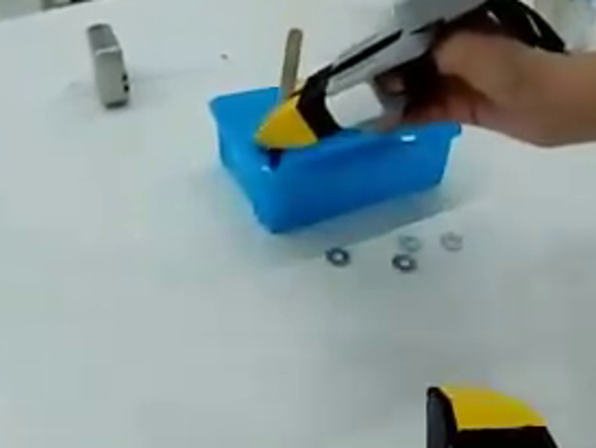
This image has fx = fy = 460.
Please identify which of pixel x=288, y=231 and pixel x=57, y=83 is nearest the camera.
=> pixel x=288, y=231
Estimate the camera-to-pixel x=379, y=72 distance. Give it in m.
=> 0.235
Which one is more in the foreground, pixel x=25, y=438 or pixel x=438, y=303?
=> pixel x=25, y=438
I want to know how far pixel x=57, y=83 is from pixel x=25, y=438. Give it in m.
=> 0.476
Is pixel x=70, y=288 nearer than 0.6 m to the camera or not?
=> yes
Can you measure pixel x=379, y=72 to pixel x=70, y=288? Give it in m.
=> 0.225
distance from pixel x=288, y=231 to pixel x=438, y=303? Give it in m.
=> 0.112
